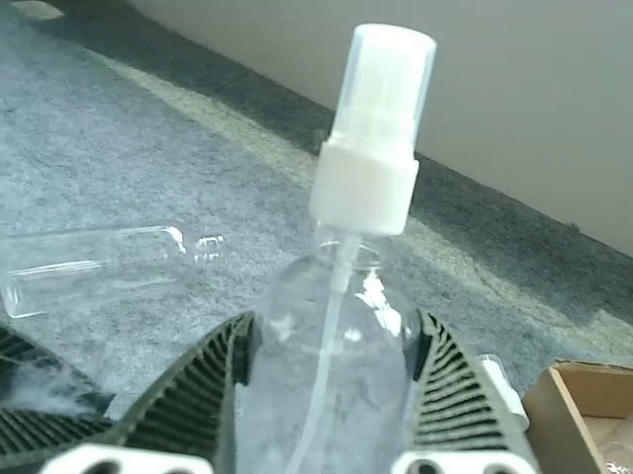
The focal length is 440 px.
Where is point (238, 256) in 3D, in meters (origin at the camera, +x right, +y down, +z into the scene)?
(-0.059, 0.012, 0.296)

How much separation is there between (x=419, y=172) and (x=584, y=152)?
5.60 inches

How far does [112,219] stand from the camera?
296 mm

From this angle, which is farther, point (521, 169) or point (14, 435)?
point (521, 169)

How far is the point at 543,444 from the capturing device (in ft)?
0.725

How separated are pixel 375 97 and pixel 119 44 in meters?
0.523

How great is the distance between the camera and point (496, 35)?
0.390m

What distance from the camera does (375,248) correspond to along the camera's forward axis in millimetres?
110

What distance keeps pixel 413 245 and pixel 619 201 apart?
0.196 metres

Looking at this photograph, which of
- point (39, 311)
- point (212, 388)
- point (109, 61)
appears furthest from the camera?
point (109, 61)

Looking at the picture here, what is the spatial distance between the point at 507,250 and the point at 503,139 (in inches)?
4.60

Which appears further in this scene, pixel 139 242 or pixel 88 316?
pixel 139 242

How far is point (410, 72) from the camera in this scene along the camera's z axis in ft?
0.316

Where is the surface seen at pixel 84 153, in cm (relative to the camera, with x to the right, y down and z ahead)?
(-18.7, -6.5, 34.4)

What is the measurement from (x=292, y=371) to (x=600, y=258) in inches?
14.67

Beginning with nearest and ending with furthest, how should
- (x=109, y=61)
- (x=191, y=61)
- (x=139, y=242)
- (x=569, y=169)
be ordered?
(x=139, y=242)
(x=569, y=169)
(x=109, y=61)
(x=191, y=61)

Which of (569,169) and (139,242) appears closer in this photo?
(139,242)

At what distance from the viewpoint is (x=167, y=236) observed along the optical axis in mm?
296

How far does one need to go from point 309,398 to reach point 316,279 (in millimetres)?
30

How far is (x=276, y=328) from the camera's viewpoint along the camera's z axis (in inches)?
4.47

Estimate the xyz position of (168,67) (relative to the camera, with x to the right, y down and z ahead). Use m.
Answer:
(-0.177, -0.189, 0.498)

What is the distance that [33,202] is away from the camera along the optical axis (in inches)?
11.47

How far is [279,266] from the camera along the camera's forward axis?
0.297m
